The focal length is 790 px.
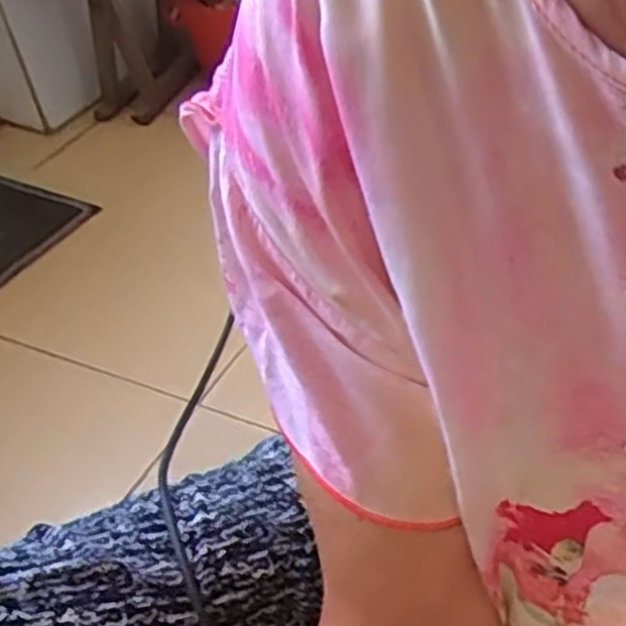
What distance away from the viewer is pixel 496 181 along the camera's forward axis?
0.696ft

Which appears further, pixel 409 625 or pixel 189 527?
pixel 189 527

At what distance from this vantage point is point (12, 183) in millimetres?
1326

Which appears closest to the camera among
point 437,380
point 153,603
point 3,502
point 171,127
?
point 437,380

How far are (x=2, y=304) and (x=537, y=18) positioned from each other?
114.0 centimetres

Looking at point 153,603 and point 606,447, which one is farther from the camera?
point 153,603

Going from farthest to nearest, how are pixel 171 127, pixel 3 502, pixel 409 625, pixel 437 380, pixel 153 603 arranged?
pixel 171 127
pixel 3 502
pixel 153 603
pixel 409 625
pixel 437 380

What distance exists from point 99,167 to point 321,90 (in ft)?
4.146

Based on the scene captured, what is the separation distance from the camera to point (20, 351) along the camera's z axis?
4.181 feet

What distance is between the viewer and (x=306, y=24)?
8.39 inches

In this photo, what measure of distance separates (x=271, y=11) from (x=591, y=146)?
0.320ft

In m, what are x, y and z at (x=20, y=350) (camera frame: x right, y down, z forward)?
(-0.446, 0.057, 1.274)

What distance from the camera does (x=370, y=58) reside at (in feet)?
0.676

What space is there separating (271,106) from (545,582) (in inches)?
7.69

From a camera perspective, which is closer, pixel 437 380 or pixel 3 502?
pixel 437 380

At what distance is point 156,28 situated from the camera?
1.489m

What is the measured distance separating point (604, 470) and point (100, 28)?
50.21 inches

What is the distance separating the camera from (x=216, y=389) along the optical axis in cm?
101.1

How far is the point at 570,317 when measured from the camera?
225 mm

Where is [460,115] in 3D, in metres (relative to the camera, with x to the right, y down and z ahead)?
(0.039, -0.053, 0.207)

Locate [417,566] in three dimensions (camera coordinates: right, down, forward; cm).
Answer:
(3.9, 9.4, 29.3)

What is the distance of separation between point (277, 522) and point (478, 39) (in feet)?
0.987

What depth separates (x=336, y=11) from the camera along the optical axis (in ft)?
0.681
